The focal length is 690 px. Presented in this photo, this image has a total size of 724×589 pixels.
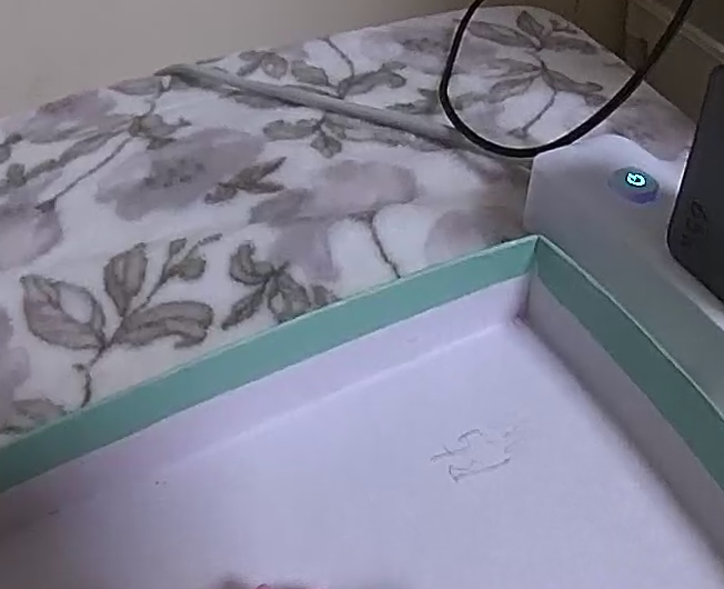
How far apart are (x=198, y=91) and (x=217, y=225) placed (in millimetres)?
133

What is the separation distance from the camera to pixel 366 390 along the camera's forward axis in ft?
0.644

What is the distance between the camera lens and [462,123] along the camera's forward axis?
283 millimetres

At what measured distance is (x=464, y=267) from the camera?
19.4 centimetres

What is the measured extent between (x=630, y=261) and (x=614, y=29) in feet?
1.193

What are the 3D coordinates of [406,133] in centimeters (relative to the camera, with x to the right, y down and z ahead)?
(2.1, -7.3, 30.4)

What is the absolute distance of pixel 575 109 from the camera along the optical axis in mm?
323

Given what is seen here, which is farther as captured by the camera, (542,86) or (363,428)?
(542,86)

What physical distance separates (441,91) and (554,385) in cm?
18.4

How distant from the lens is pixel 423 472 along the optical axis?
17.6 cm

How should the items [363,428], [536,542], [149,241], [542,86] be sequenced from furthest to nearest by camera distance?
[542,86], [149,241], [363,428], [536,542]

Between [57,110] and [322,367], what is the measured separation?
0.900 feet

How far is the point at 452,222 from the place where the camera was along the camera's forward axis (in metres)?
0.253

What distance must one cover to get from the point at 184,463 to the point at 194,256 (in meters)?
0.092

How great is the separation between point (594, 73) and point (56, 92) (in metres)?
0.311

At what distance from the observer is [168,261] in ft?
0.813

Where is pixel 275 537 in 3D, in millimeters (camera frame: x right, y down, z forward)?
(-22, 61, 164)

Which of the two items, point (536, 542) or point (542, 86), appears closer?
point (536, 542)

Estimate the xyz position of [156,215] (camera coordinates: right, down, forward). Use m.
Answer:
(-0.083, -0.035, 0.272)

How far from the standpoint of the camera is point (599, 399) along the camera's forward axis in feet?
0.621

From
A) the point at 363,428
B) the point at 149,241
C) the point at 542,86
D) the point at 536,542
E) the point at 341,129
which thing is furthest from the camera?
the point at 542,86

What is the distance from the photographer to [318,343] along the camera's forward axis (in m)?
0.186

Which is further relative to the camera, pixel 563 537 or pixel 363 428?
pixel 363 428
